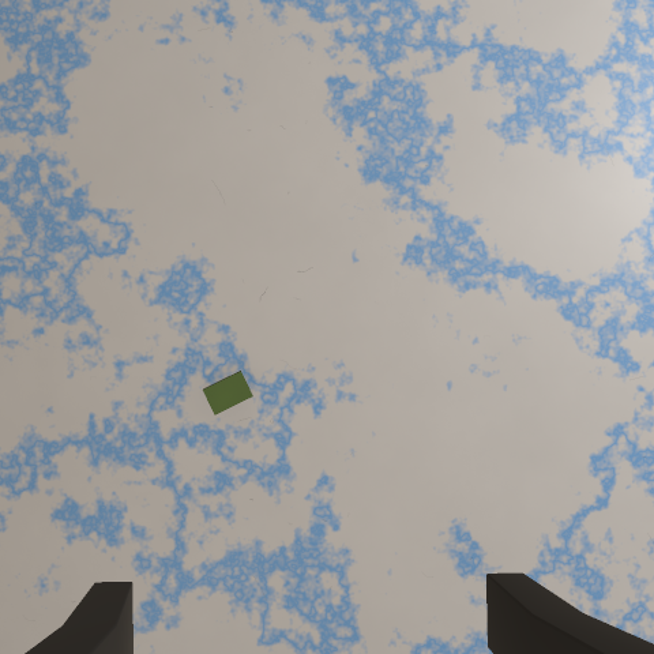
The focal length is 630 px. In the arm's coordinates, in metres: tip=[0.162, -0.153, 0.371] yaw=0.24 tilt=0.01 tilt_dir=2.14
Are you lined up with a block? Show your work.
Block: at (228, 393)
Spot straight below the gripper: (253, 430)
Gap right in the image ≈ -0.018 m
Gap up in the image ≈ 0.028 m
Image right, in the arm's axes = (cos(yaw), sin(yaw)) = (cos(0.24), sin(0.24)) = (0.971, 0.238)
Image up, in the arm's axes = (-sin(yaw), cos(yaw)) = (-0.238, 0.971)
Move = gap right * image right + gap up * image up = -0.018 * (0.971, 0.238) + 0.028 * (-0.238, 0.971) = (-0.024, 0.023) m
Goal = tip + move = (0.162, -0.153) + (-0.024, 0.023) = (0.138, -0.130) m
Length of the move = sqrt((-0.024)^2 + 0.023^2) = 0.033 m
Lined up (within 0.02 m)? 0.033 >= 0.02, so no
